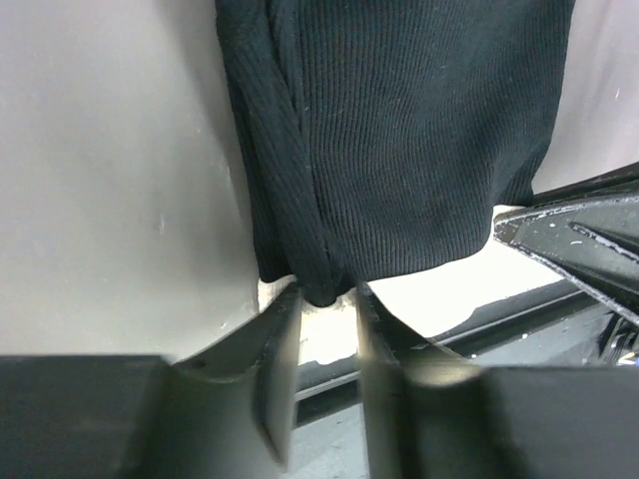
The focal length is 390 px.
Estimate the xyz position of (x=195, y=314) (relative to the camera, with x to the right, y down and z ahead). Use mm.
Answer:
(-46, 26, 137)

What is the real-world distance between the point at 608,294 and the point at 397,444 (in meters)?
0.152

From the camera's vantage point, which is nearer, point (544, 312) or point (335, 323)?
point (335, 323)

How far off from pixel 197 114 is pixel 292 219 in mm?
42

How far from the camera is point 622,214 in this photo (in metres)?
0.154

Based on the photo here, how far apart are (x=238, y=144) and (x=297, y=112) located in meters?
0.021

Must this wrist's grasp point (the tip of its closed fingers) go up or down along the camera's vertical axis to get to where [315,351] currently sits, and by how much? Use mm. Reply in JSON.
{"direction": "down", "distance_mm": 28}

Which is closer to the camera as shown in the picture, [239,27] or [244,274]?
[239,27]

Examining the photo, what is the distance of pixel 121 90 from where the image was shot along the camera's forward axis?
3.85 inches

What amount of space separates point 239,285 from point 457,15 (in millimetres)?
117

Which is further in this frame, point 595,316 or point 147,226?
point 595,316

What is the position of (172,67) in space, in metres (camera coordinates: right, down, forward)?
(-0.040, -0.045, 0.101)

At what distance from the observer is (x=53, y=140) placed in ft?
0.313

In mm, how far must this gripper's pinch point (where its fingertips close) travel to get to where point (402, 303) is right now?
55

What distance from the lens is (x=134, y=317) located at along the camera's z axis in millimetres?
126

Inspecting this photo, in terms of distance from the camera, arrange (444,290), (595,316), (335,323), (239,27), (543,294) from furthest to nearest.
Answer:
(595,316) → (543,294) → (444,290) → (335,323) → (239,27)

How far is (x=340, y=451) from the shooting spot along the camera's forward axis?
218 mm

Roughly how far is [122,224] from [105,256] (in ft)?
0.037

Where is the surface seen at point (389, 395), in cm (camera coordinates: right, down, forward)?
(1.1, 2.5, 6.3)

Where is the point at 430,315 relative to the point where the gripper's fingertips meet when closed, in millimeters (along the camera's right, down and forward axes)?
(56, 22, 60)

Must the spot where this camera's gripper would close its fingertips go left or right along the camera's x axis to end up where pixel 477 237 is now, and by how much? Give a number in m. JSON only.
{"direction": "right", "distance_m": 0.061}

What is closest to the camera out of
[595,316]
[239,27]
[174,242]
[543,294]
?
[239,27]

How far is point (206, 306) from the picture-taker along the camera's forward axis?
13.8cm

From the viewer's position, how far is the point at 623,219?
155 millimetres

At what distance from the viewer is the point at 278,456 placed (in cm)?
8.7

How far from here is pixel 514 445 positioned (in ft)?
0.097

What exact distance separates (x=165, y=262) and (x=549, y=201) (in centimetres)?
16.2
